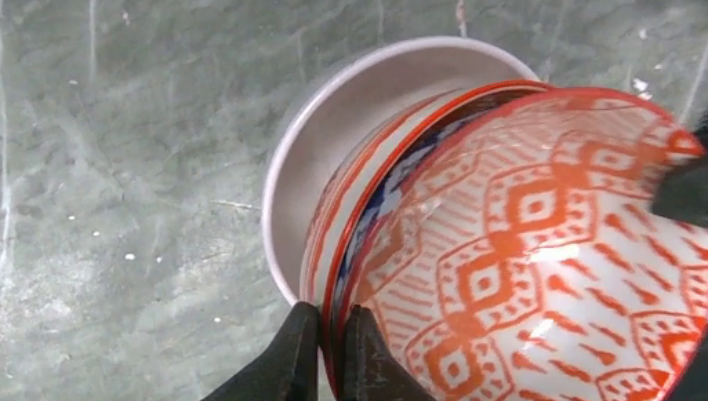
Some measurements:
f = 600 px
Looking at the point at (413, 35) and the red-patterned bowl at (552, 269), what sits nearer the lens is the red-patterned bowl at (552, 269).
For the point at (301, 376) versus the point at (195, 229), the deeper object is the point at (195, 229).
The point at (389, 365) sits 4 inches from the camera.
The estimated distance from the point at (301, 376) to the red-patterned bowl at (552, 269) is 4 inches.
